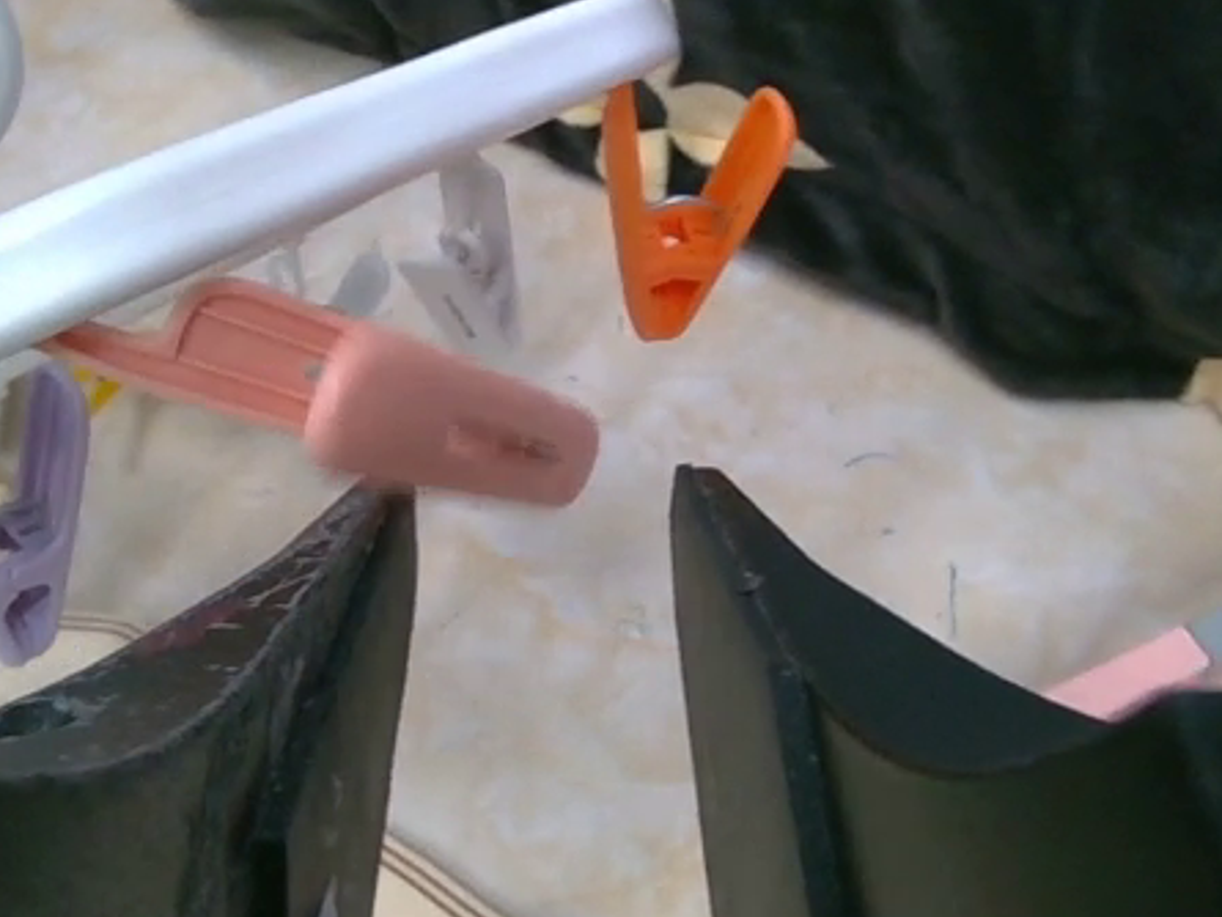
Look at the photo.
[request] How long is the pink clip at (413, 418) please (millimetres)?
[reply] 56 mm.
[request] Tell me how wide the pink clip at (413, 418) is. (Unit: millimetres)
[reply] 14 mm.
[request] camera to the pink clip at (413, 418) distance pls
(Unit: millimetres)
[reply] 131 mm.
